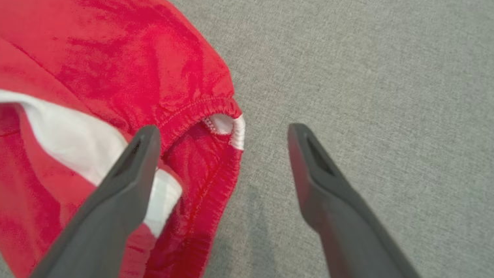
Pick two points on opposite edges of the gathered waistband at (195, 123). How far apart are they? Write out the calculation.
Real span: about 4.9 cm
Edge pixels: (157, 124), (245, 123)
Apparent span = sqrt((245 - 157)^2 + (124 - 123)^2) = 88 px
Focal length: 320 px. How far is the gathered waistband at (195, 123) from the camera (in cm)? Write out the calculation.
Depth = focal length * real span / apparent span = 320 * 4.9 / 88 = 17.8 cm
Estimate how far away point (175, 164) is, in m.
0.193
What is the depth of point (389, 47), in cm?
23.9
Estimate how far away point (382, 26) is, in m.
0.247
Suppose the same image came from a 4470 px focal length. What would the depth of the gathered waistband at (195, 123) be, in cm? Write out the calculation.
Depth = focal length * real span / apparent span = 4470 * 4.9 / 88 = 248.9 cm
